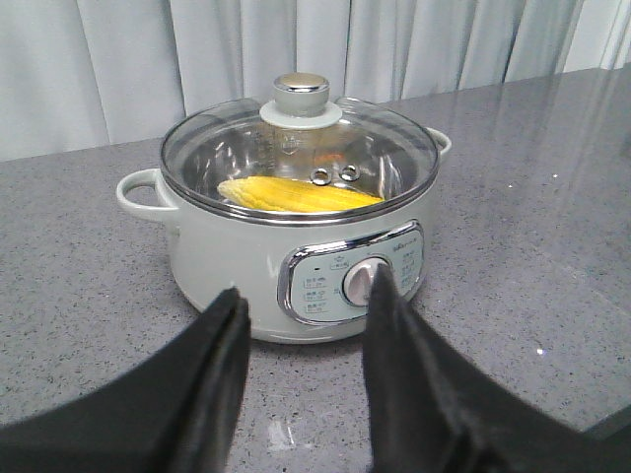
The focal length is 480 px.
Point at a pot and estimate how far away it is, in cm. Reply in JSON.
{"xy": [303, 266], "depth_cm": 33.1}
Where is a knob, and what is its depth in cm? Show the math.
Location: (360, 276)
Edge pixels: (350, 302), (372, 257)
Apparent size = √((372 - 350)² + (302 - 257)²) = 50 px
Actual size ≈ 3.7 cm
Distance = focal length · actual size / apparent size = 480 · 3.7 / 50 = 35.5 cm
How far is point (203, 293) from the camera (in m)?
0.379
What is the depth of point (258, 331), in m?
0.371
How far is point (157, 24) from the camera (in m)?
0.679
